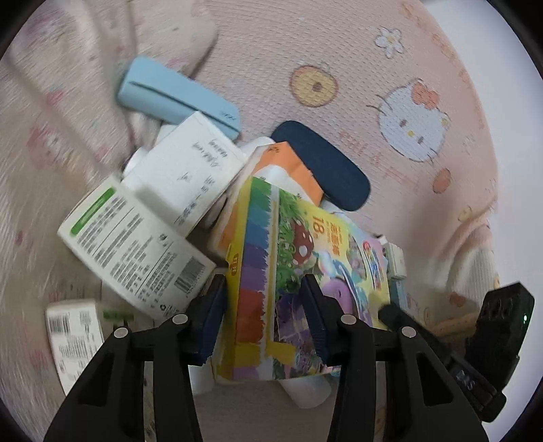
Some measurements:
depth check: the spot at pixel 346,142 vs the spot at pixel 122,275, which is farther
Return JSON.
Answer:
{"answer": "spot at pixel 346,142"}
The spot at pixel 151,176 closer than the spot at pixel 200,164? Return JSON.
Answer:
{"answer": true}
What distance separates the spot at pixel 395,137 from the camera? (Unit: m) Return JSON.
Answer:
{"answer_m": 0.278}
